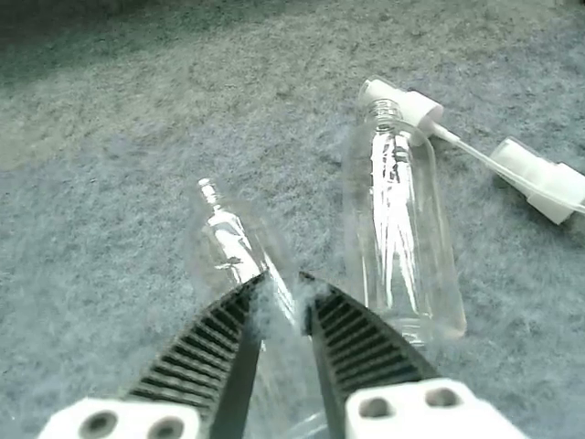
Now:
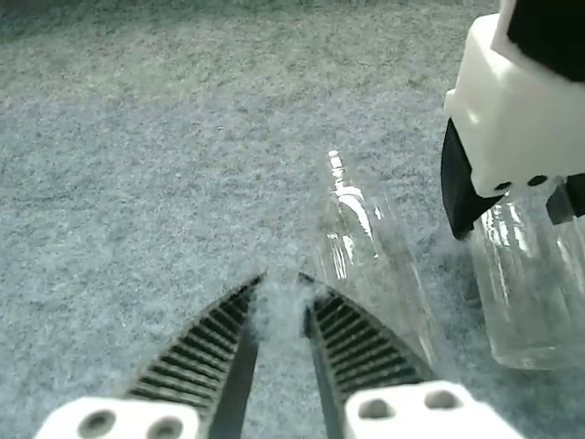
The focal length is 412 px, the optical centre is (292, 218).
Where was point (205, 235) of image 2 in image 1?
[89, 298]
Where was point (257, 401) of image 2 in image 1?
out of view
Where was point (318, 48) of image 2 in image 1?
[186, 79]
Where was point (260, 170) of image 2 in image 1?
[142, 214]
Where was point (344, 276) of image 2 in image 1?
hidden
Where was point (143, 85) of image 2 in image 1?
[6, 152]
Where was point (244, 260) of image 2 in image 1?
[136, 315]
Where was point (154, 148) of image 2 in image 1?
[23, 216]
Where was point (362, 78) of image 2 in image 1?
[234, 100]
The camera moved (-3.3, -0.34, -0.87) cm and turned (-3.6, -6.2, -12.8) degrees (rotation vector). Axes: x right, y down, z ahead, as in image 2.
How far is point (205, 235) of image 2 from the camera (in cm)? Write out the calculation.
Same point in image 1: (89, 298)
Lens distortion: small
Corrected for the turn = (89, 298) rotated by (3.6, 6.2, 12.8) degrees = (134, 229)
Parallax in x = 134 - 205 = -71 px
Pixels from centre = 134 - 292 = -158 px
Depth = (focal length * move right - pixels from centre * move ahead) / parallax = (412 * (-3.3) - (-158) * (-0.87)) / (-71) = (-1359.6 - 137.46) / (-71) = -1497.06 / (-71) = 21.1 cm
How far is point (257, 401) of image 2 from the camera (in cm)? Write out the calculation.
Same point in image 1: out of view, so can't triangulate
Estimated depth ~ 17.6 cm
